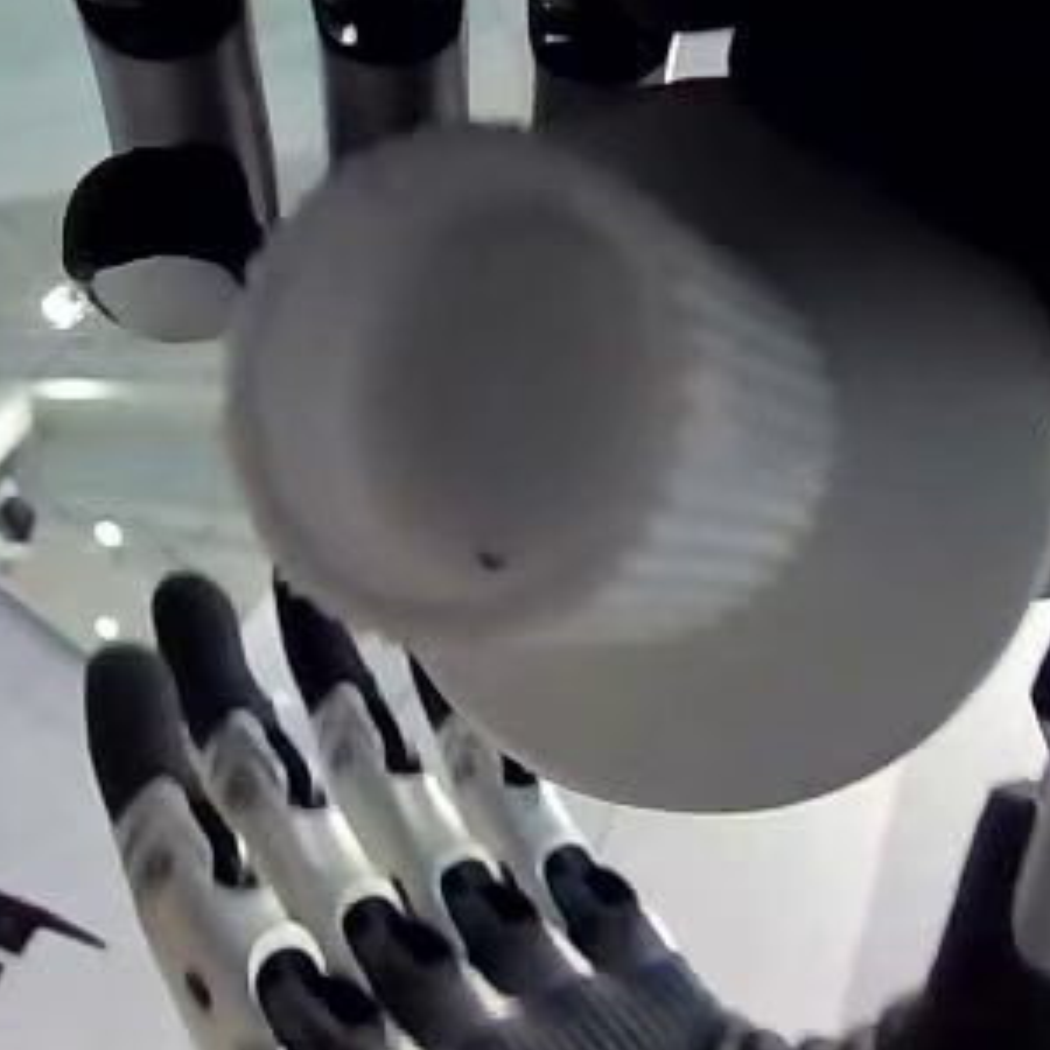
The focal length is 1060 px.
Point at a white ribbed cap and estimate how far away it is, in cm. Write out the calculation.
Pixel: (614, 467)
Edges: (229, 386), (827, 386)
Span in the image = 827 − 229 = 598 px
Real span ≈ 3.9 cm
Depth = focal length × real span ÷ span in the image = 1060 × 3.9 ÷ 598 = 6.9 cm
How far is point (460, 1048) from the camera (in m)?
0.152
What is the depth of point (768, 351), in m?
0.066
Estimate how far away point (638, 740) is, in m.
0.078
